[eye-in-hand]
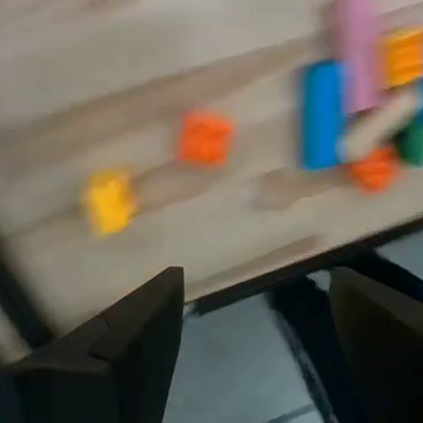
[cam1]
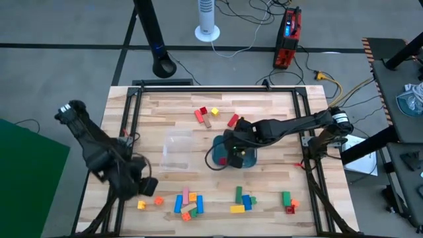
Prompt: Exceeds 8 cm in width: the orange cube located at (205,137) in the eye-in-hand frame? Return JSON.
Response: {"value": false}

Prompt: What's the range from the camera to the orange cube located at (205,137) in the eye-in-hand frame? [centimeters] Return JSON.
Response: {"value_cm": 25.7}

